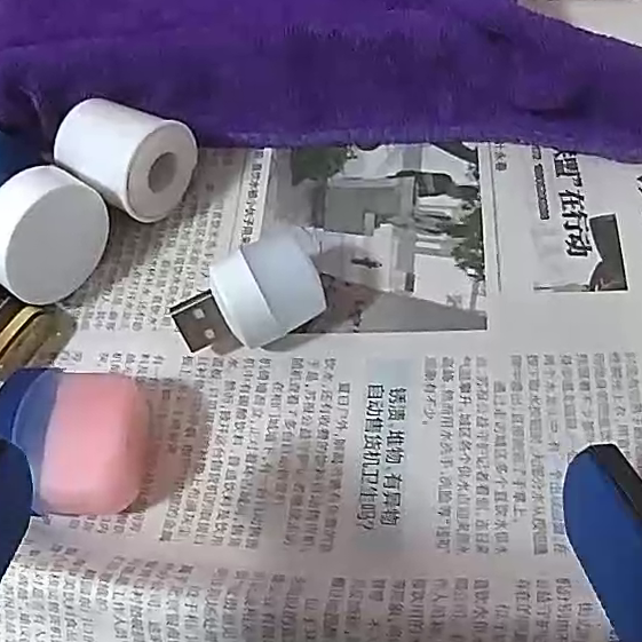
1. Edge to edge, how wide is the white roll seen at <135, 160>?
Best guess: 0.025 m.
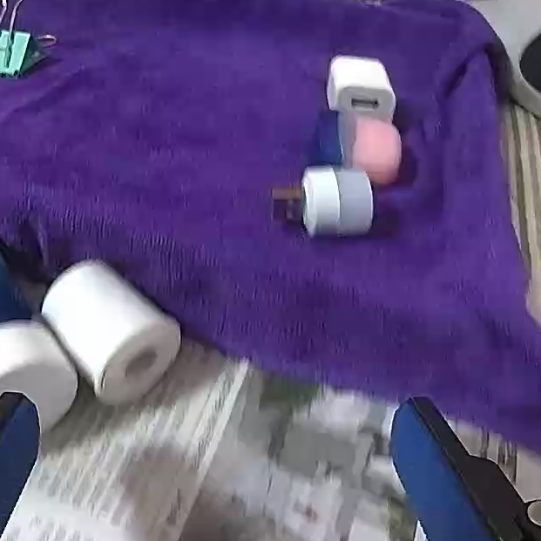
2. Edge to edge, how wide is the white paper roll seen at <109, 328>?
Best guess: 0.026 m.
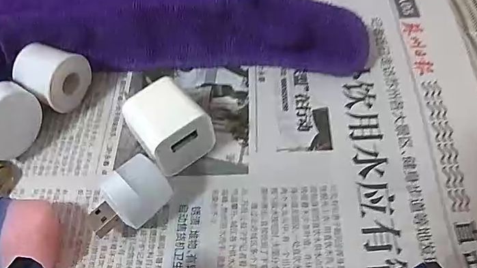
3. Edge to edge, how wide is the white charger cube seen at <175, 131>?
Best guess: 0.027 m.
